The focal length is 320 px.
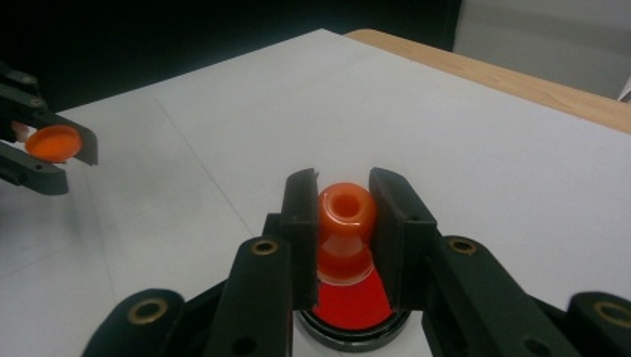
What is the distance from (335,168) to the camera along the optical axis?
272 mm

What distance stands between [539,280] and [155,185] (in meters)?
0.285

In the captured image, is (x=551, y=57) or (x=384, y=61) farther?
(x=551, y=57)

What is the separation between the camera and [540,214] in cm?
21.6

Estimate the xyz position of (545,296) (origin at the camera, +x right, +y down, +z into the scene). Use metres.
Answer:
(0.125, 0.065, 0.174)

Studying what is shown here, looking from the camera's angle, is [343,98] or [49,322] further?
[343,98]

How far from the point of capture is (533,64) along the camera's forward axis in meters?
1.361

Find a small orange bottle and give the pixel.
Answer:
(344, 223)

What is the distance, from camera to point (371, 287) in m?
0.175

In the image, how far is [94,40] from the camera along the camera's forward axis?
41.7cm

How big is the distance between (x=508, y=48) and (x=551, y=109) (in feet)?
4.431

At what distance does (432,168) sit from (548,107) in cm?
15.3

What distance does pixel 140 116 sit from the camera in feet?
1.213

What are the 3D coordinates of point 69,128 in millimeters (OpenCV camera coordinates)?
(-153, -31, 200)

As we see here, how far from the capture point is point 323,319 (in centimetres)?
16.4

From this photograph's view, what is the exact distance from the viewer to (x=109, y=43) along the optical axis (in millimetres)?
428

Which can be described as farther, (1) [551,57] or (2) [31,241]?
(1) [551,57]

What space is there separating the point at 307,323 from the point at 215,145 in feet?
0.678
